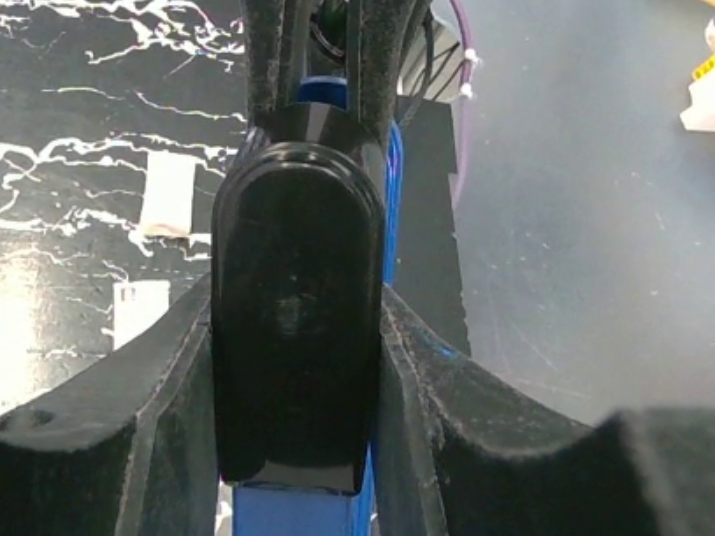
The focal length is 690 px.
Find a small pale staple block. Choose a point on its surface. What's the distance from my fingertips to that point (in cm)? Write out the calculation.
Where the fingertips would meet: pixel (296, 292), depth: about 14.9 cm
Small pale staple block: pixel (167, 201), depth: about 43.1 cm
Ahead = object depth - fingertip depth = 43.1 - 14.9 = 28.2 cm
Right of the fingertips: about -8.4 cm
Down from the fingertips: about -2.2 cm
Distance = sqrt(ahead^2 + right^2 + down^2) = sqrt(28.2^2 + (-8.4)^2 + (-2.2)^2) = 29.5 cm
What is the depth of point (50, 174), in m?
0.434
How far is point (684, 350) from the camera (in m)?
0.498
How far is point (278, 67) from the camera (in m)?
0.119
